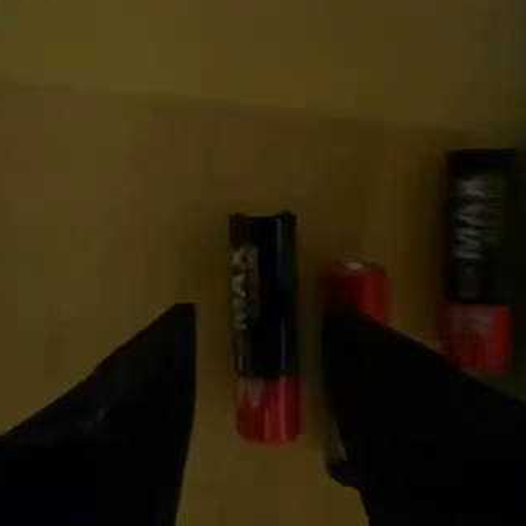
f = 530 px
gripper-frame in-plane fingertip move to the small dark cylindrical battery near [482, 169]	right: 5.3 cm, up: 2.7 cm
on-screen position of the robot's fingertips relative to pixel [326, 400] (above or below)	above
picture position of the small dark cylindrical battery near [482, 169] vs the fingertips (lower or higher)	higher
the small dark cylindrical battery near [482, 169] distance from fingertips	6.5 cm
